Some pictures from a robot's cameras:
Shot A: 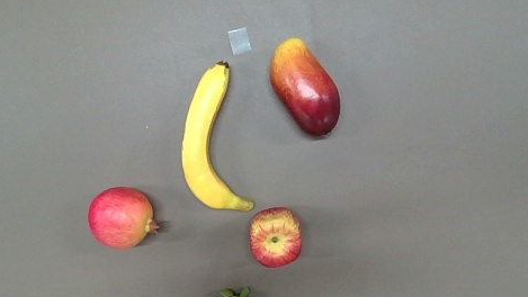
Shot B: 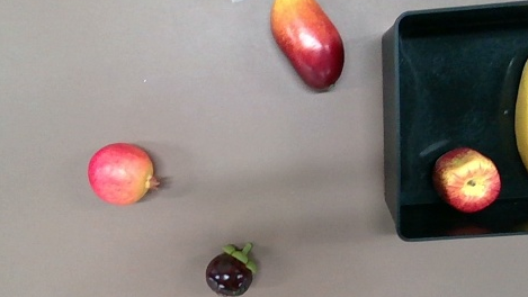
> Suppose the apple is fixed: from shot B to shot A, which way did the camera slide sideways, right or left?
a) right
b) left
a
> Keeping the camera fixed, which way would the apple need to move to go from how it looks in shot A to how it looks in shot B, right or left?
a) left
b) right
b
